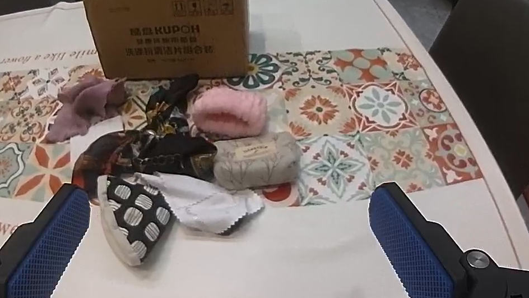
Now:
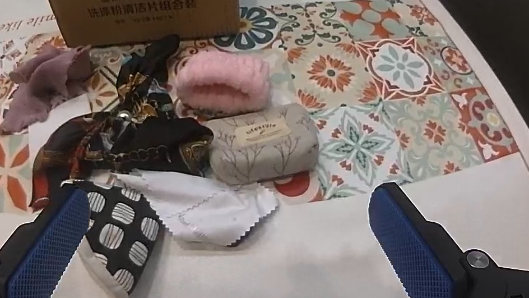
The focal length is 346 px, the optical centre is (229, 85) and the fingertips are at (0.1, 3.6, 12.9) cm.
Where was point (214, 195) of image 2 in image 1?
[214, 194]
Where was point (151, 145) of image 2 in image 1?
[169, 153]
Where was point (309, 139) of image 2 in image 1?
[290, 157]
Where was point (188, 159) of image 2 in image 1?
[197, 167]
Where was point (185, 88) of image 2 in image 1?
[199, 115]
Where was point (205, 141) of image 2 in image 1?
[210, 154]
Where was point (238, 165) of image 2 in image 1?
[233, 172]
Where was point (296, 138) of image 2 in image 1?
[280, 156]
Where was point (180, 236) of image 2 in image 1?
[185, 223]
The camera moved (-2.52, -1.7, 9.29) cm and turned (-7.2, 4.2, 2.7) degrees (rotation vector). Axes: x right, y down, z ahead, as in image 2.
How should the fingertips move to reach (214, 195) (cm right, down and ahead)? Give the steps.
Match in image 1: (214, 194)
Lens distortion: small
Without the rotation = (214, 194) rotated by (7.2, -4.2, -2.7) degrees = (193, 149)
Disparity in y = 149 - 195 = -46 px
Pixels from centre = 149 - 85 = 64 px
Depth = (focal length · move down - pixels from centre · move ahead) / disparity = (346 · (-1.7) - 64 · 9.29) / (-46) = (-588.2 - 594.56) / (-46) = -1182.76 / (-46) = 25.7 cm
Right of the camera ≈ -1.1 cm
Down from the camera ≈ 8.5 cm
Offset = (right, down, depth) - fingertips = (-1.1, 8.5, 25.7) - (0.1, 3.6, 12.9) = (-1.2, 4.9, 12.8) cm
Is that point where the fingertips would close? no
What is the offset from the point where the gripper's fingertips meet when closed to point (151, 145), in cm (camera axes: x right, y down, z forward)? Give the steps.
Match in image 1: (169, 153)
Lens distortion: small
Without the rotation = (169, 153) rotated by (7.2, -4.2, -2.7) degrees = (146, 113)
Disparity in y = 113 - 145 = -32 px
Pixels from centre = 113 - 85 = 28 px
Depth = (focal length · move down - pixels from centre · move ahead) / disparity = (346 · (-1.7) - 28 · 9.29) / (-32) = (-588.2 - 260.12) / (-32) = -848.32 / (-32) = 26.5 cm
Right of the camera ≈ -6.1 cm
Down from the camera ≈ 4.7 cm
Offset = (right, down, depth) - fingertips = (-6.1, 4.7, 26.5) - (0.1, 3.6, 12.9) = (-6.2, 1.1, 13.6) cm
Is that point where the fingertips would close? no
